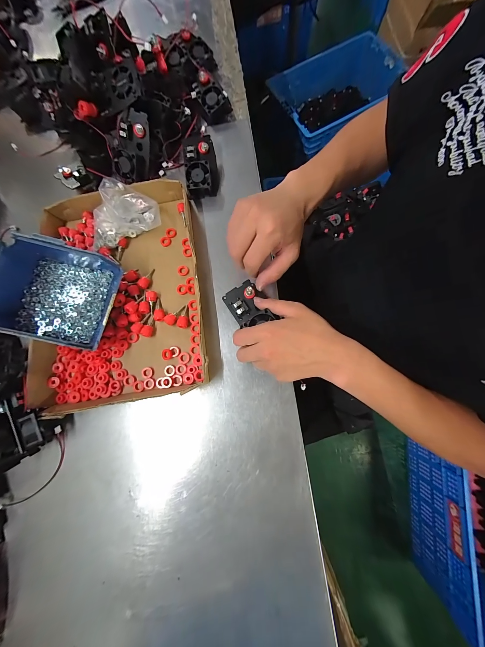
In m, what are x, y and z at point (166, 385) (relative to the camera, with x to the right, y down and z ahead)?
(-0.104, 0.085, 0.303)

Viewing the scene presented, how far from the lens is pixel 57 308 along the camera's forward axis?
31.2 centimetres

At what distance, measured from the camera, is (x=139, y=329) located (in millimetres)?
315

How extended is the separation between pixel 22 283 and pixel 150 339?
190 mm

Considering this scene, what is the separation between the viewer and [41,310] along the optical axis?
308 mm

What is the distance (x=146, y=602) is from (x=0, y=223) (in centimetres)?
62.2

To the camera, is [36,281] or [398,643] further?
[398,643]

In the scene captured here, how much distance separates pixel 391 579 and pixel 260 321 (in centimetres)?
146.2

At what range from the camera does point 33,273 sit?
316 mm

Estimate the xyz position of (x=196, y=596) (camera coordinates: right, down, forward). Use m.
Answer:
(-0.054, 0.319, 0.258)

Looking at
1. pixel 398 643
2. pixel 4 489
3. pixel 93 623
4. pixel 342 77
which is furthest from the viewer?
pixel 342 77

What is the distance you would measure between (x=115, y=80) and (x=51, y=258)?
0.914 feet

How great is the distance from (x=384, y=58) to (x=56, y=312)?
5.577 feet

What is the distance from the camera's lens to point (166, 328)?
0.325m

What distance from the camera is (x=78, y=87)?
310mm

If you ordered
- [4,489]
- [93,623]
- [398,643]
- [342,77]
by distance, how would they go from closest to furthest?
1. [93,623]
2. [4,489]
3. [398,643]
4. [342,77]

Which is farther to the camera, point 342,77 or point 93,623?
point 342,77

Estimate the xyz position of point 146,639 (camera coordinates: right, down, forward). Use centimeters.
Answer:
(-10.7, 35.1, 24.5)

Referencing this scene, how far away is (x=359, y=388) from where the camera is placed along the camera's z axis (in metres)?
0.247

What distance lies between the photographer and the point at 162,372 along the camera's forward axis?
31.1 cm

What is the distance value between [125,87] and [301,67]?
1.231m

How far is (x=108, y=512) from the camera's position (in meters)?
0.282

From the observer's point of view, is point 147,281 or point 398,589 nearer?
point 147,281
